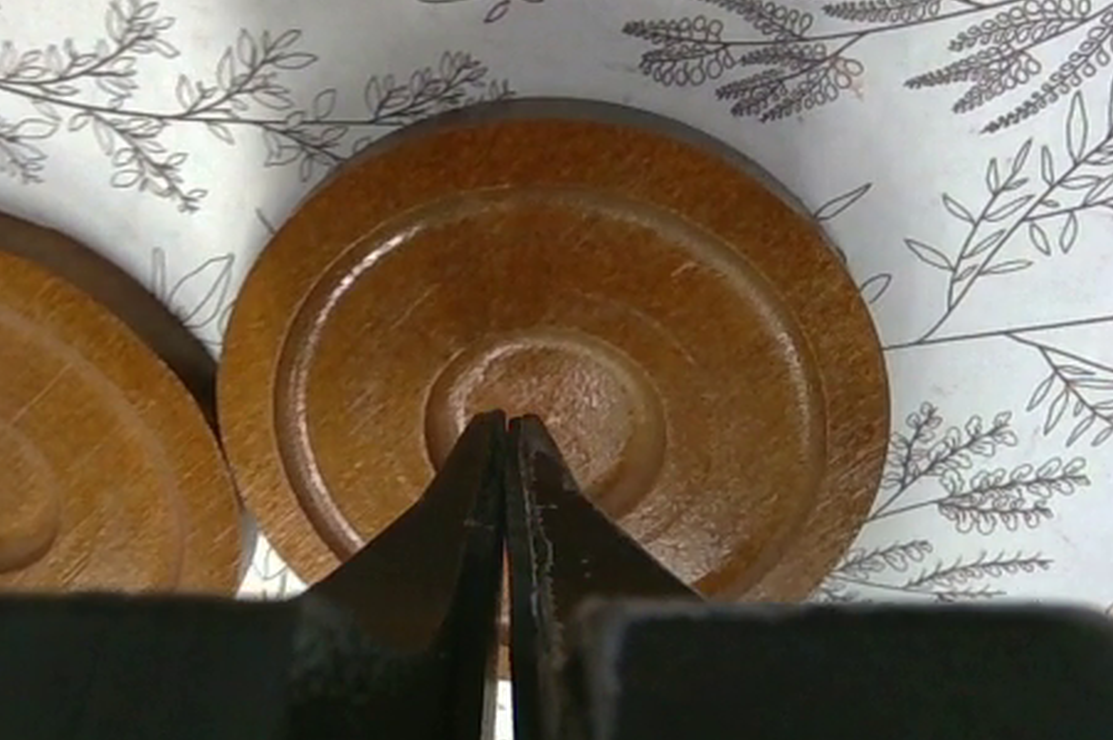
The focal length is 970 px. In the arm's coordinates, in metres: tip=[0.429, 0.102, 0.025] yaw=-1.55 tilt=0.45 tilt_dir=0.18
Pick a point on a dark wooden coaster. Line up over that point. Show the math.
Dark wooden coaster: at (578, 262)
Going straight down, the gripper lands at: (513, 400)
Error right in the picture ≈ 0.010 m
Error up in the picture ≈ 0.026 m
Picture right, in the arm's axes = (cos(yaw), sin(yaw)) = (cos(-1.55), sin(-1.55)) = (0.021, -1.000)
Picture up, in the arm's axes = (-sin(yaw), cos(yaw)) = (1.000, 0.021)
Move = error right * picture right + error up * picture up = 0.010 * (0.021, -1.000) + 0.026 * (1.000, 0.021) = (0.026, -0.009) m
New position = tip + move = (0.429, 0.102) + (0.026, -0.009) = (0.455, 0.093) m
Distance to move = sqrt(0.026^2 + (-0.009)^2) = 0.028 m
Lined up before moving (within 0.02 m)? 0.028 >= 0.02, so no
